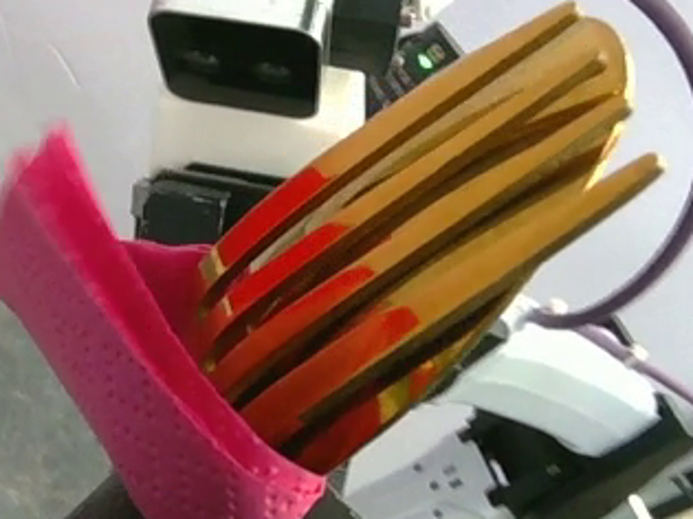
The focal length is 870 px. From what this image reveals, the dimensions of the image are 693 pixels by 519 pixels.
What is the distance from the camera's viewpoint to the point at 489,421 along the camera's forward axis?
583 mm

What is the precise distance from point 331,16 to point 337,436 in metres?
0.141

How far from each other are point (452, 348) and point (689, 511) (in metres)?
1.075

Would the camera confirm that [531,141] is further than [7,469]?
No

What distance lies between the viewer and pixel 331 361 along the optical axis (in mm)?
99

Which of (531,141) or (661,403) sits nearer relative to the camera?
(531,141)

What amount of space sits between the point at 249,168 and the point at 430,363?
0.165m

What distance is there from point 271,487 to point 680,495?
1.081 m

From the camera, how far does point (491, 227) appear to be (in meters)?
0.101

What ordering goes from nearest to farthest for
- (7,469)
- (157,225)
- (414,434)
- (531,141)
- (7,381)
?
(531,141)
(157,225)
(7,469)
(7,381)
(414,434)

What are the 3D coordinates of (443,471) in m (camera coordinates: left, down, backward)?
(-0.064, 0.142, -0.585)

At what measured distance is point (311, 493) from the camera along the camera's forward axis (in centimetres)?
8.9

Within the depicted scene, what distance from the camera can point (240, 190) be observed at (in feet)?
0.790

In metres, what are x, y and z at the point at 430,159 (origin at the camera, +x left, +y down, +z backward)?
(-0.009, -0.012, -0.103)

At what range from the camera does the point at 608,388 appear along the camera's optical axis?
48.5 cm

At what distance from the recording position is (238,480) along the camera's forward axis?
3.24 inches

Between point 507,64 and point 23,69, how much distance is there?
77.2 centimetres

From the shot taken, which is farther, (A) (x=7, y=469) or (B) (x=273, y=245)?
(A) (x=7, y=469)

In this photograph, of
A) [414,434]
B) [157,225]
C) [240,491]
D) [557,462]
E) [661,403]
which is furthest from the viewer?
[414,434]

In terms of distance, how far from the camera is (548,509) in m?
0.556

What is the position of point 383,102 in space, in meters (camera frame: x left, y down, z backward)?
(-0.012, -0.052, -0.294)

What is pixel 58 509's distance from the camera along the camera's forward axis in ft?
2.304

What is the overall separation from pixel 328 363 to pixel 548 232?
0.028m
